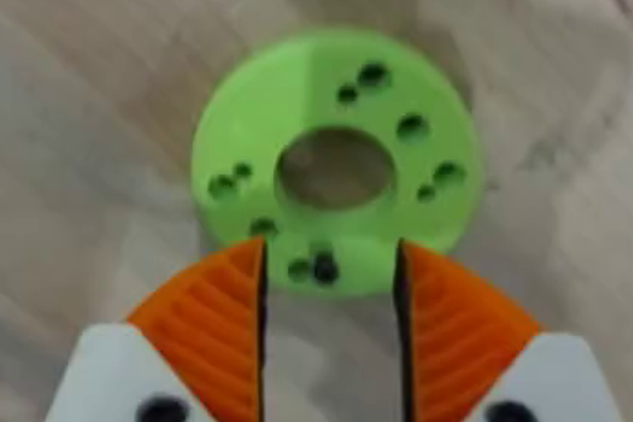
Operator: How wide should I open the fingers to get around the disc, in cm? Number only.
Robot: 8.9
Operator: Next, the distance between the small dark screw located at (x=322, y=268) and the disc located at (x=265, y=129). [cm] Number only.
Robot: 5.0
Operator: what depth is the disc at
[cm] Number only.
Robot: 20.0
